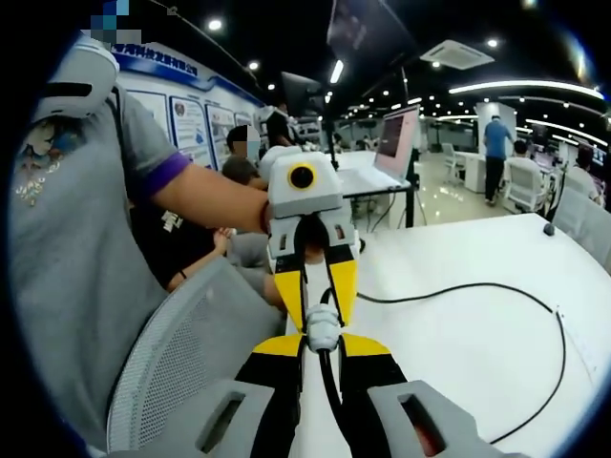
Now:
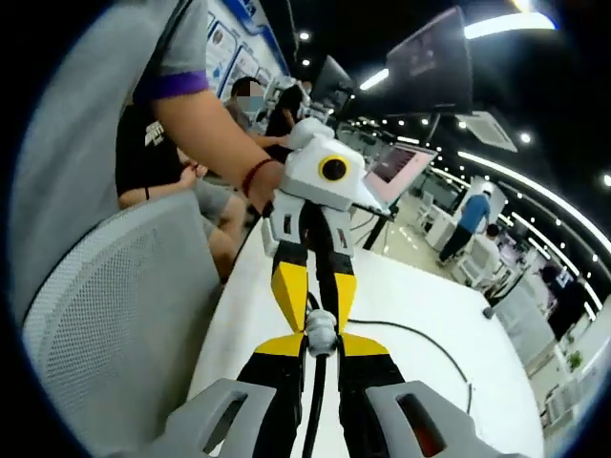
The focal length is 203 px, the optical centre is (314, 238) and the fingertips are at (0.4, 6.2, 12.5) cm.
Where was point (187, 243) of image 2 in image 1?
[236, 299]
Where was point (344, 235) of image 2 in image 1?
[342, 228]
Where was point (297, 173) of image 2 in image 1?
[276, 197]
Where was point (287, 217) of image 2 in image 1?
[283, 236]
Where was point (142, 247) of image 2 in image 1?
[198, 316]
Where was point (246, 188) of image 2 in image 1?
[265, 228]
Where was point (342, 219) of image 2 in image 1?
[339, 215]
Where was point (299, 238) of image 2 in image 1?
[293, 248]
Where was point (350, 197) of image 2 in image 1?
[334, 193]
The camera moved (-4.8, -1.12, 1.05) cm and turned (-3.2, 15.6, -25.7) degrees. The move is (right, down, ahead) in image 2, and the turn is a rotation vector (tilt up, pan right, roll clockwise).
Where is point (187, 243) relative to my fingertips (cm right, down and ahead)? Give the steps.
Match in image 1: (236, 299)
Lens distortion: too large to triangulate
Depth: about 24.3 cm
Right of the camera: about -17.7 cm
Down from the camera: about 0.7 cm
From the fingertips = (right, down, depth) - fingertips = (-17.7, 0.7, 24.3) - (0.4, 6.2, 12.5) = (-18.1, -5.5, 11.8) cm
Between the fingers? no
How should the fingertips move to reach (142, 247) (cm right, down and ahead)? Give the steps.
Match in image 1: (198, 316)
Lens distortion: too large to triangulate
Depth: about 16.7 cm
Right of the camera: about -19.3 cm
Down from the camera: about 1.0 cm
From the fingertips = (right, down, depth) - fingertips = (-19.3, 1.0, 16.7) - (0.4, 6.2, 12.5) = (-19.7, -5.2, 4.2) cm
Between the fingers? no
